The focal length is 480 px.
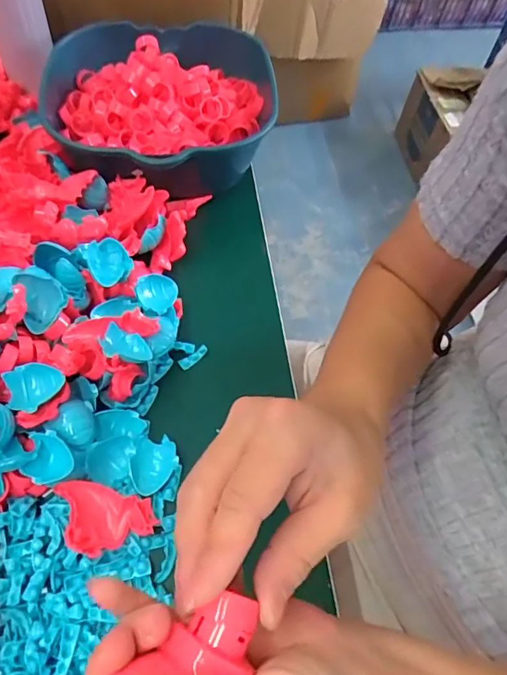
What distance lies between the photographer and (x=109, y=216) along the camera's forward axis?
496 mm

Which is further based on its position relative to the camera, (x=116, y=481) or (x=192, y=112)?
(x=192, y=112)

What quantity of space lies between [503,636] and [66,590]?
29.8 centimetres

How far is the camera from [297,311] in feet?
4.625

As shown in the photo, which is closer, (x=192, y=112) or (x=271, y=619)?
(x=271, y=619)

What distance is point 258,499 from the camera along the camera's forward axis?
187 mm

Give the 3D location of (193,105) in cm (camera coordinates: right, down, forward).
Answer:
(-7.0, -26.4, 55.4)

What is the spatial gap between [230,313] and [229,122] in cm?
20.9

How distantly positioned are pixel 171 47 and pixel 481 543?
2.091ft

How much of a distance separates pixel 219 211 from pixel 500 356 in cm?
36.8

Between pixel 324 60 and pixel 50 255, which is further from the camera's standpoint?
pixel 324 60

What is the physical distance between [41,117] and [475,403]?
559 mm

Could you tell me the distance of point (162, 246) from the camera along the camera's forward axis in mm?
505

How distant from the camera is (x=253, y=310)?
0.537 meters

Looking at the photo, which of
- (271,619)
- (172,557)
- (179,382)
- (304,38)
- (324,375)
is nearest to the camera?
(271,619)

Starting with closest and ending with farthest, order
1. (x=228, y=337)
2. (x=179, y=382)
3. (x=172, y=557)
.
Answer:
(x=172, y=557)
(x=179, y=382)
(x=228, y=337)

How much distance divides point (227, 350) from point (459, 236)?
244 millimetres

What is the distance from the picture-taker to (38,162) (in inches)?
19.29

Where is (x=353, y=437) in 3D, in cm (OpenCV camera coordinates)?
(4.4, 4.5, 21.9)

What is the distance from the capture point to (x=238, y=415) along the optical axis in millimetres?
218

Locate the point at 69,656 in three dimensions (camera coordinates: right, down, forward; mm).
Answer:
(-123, 214, 308)

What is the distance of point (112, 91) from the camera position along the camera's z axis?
0.532 m

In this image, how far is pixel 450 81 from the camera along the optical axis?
170.2 cm
